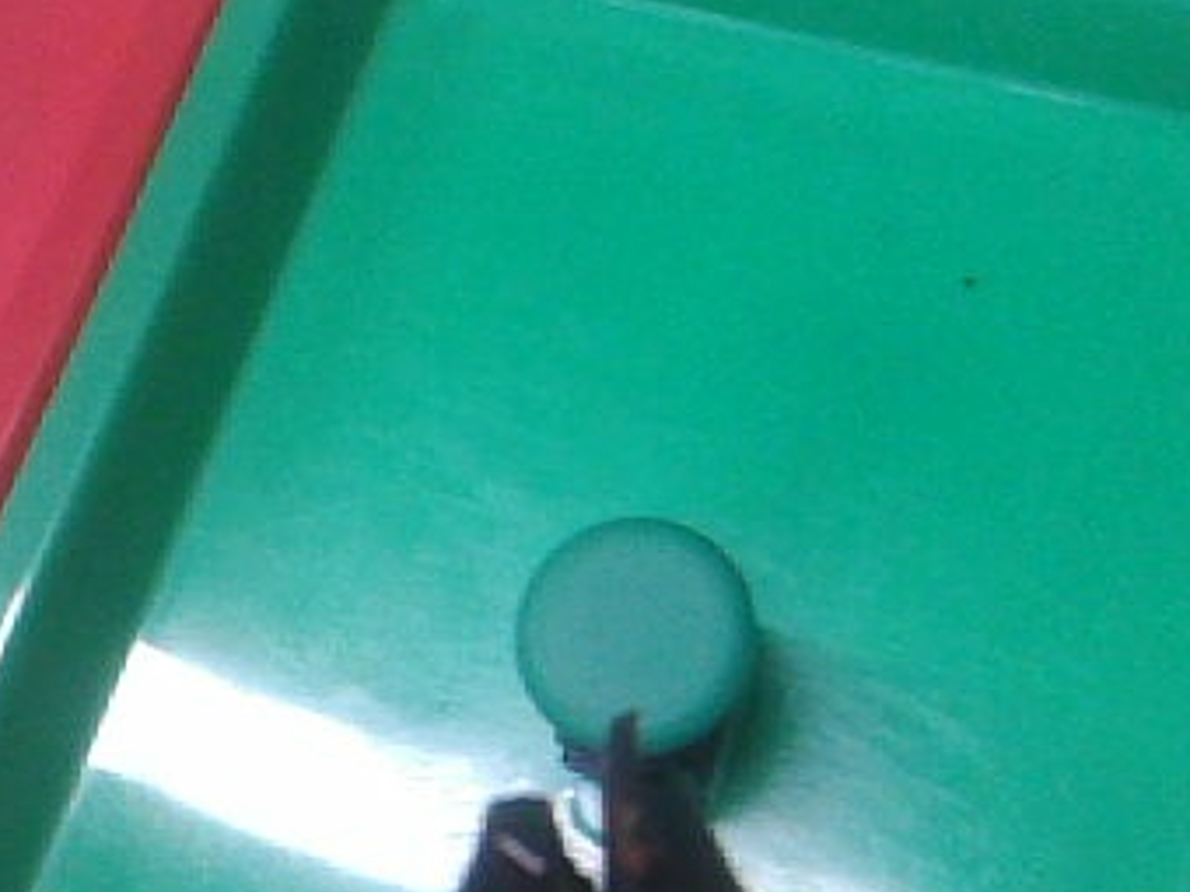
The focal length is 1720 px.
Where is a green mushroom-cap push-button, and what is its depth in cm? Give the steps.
Pixel: (638, 631)
Opposite edges: (519, 636), (757, 636)
Size in the image = 757 - 519 = 238 px
Physical size ≈ 3.7 cm
Depth = focal length × physical size / size in the image = 1720 × 3.7 / 238 = 26.7 cm
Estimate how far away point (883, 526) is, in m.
0.34
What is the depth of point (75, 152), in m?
0.40
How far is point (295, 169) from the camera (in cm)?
37.7
